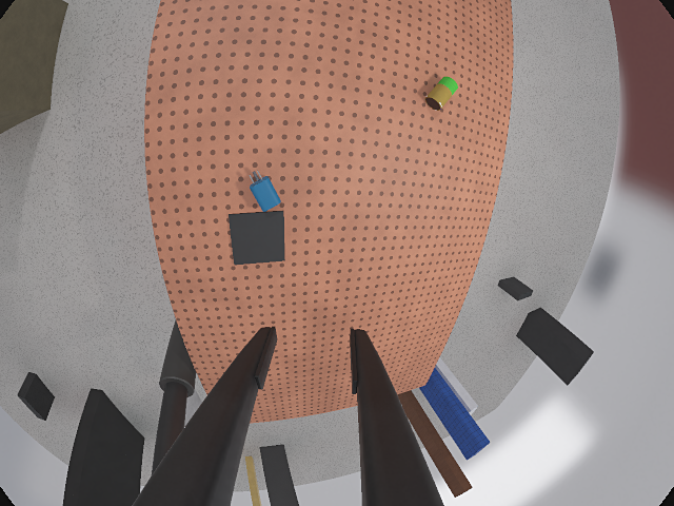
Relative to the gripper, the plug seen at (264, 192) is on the left.
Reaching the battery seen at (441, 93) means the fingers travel 180 mm to the right, 183 mm up and 342 mm forward.
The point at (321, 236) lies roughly 341 mm from the fingertips.
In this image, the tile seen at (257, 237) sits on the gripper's left.
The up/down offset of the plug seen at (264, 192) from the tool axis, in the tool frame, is 16 mm up.
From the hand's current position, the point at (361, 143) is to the right.
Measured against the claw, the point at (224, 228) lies left.
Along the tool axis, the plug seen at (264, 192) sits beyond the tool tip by 270 mm.
